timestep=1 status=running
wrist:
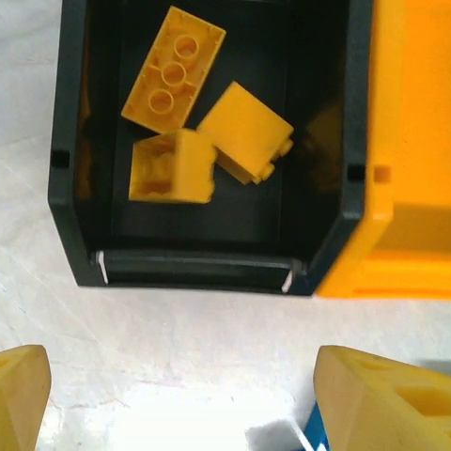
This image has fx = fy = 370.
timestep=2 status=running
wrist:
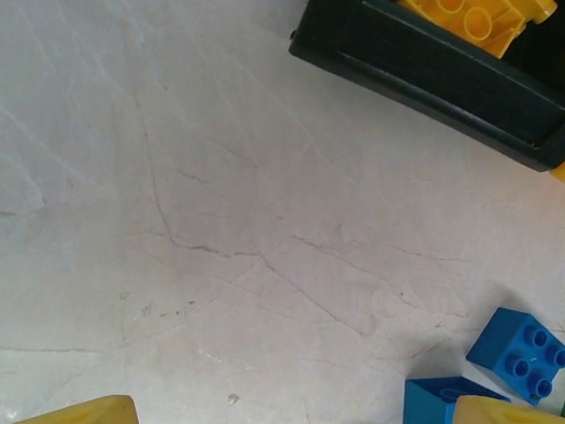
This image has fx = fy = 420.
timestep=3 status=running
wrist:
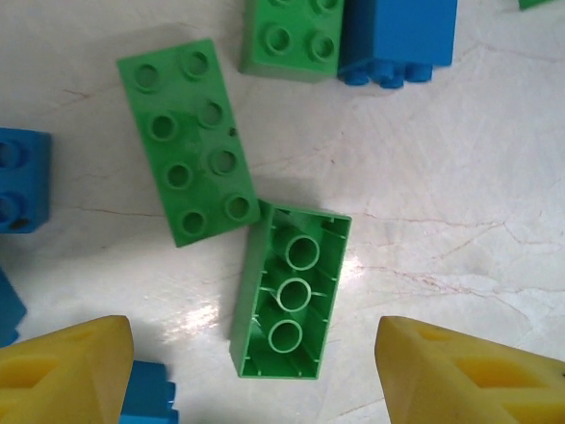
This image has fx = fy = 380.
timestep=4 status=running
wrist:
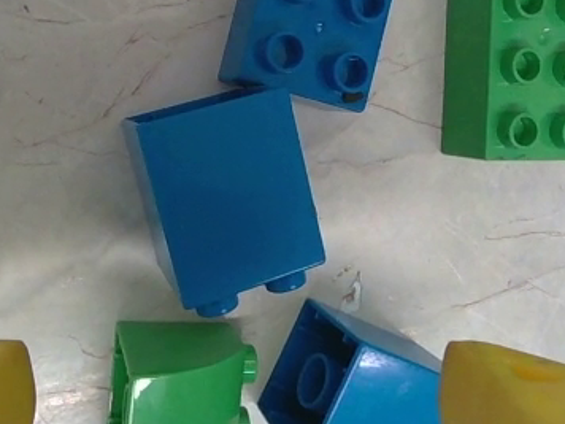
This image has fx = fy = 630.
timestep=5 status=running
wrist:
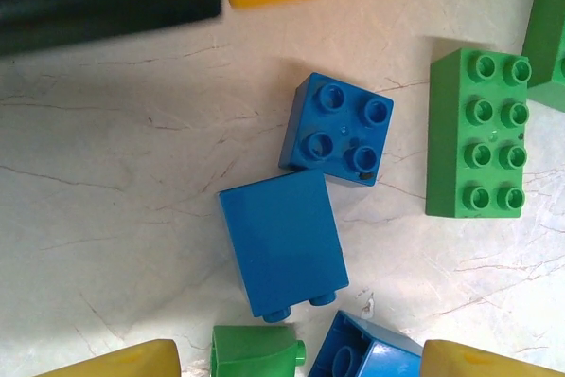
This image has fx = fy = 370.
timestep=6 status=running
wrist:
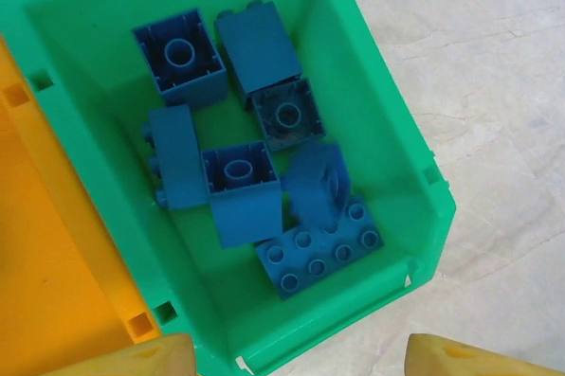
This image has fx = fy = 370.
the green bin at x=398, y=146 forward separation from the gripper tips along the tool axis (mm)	79
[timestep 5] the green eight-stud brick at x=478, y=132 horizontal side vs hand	right
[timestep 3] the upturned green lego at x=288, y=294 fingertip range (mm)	53
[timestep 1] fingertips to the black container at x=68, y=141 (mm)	91
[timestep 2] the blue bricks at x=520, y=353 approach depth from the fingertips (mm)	83
